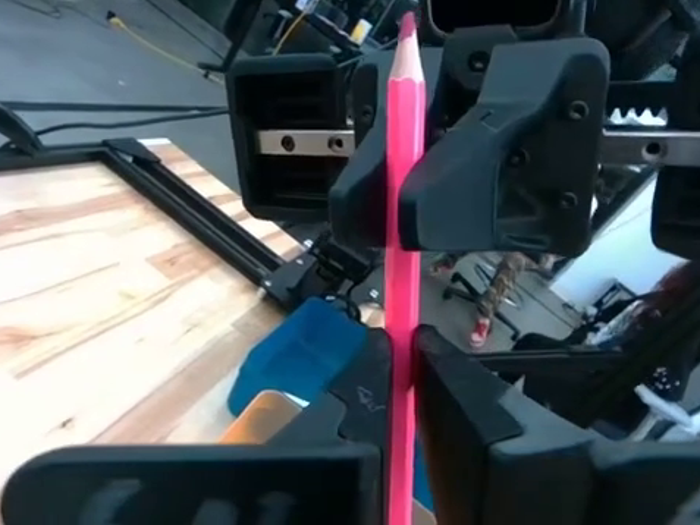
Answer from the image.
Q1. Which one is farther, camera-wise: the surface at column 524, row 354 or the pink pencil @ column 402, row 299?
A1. The surface at column 524, row 354.

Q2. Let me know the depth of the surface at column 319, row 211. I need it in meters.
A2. Approx. 0.184 meters.

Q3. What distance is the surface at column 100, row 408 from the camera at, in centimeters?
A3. Approx. 39.9 centimeters.

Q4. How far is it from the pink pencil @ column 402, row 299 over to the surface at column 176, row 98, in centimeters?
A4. Approx. 396.0 centimeters.

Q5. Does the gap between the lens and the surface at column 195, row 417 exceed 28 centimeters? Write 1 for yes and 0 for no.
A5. 1

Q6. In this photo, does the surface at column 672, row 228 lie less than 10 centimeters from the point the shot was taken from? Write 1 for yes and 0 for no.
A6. 0

